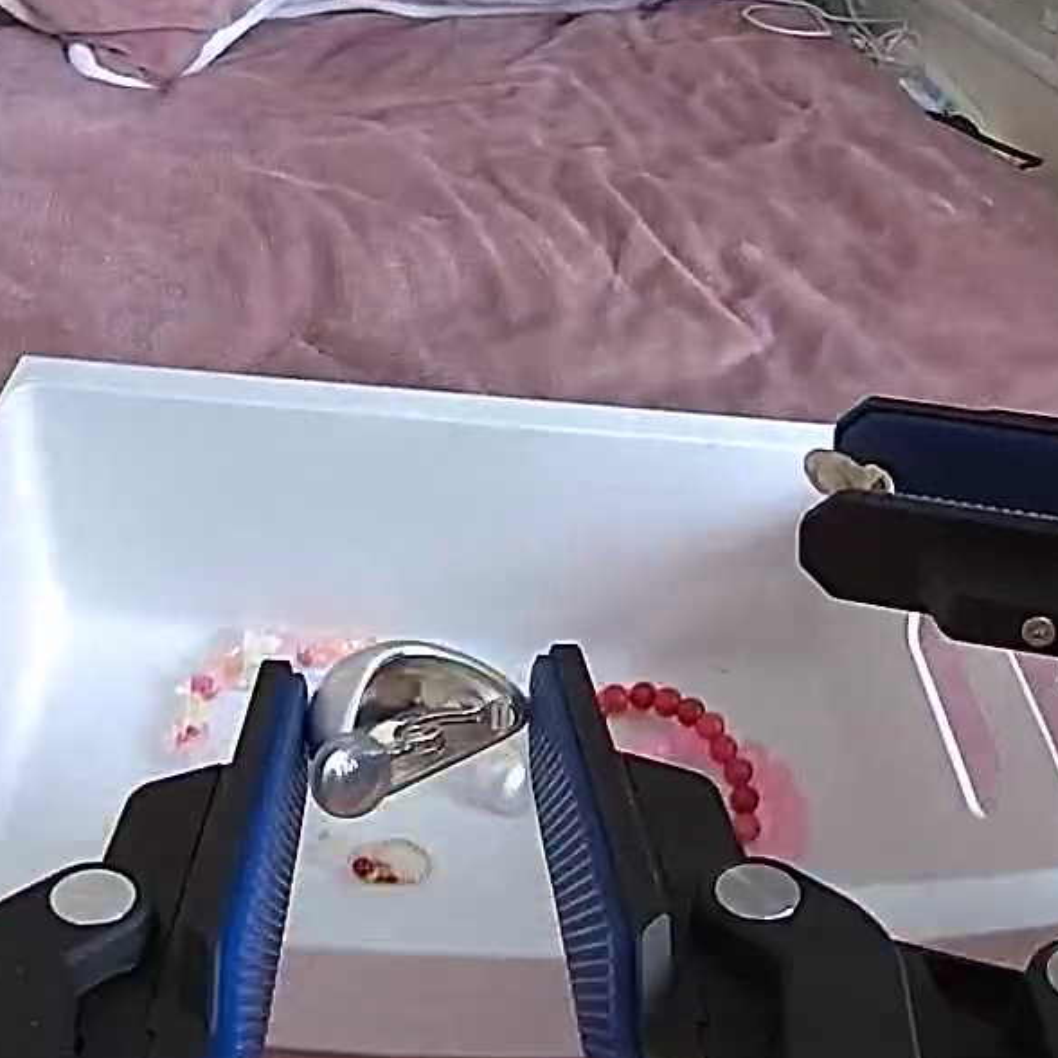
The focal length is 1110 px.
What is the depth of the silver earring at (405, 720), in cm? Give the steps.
Physical span ≈ 1.8 cm
Opposite edges: (367, 648), (435, 777)
Apparent span = √((435 − 367)² + (777 − 648)²) = 146 px
Depth = focal length × physical span / apparent span = 1110 × 1.8 / 146 = 13.7 cm
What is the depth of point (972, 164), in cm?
69.2
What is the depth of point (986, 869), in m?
0.246
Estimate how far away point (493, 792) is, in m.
0.333
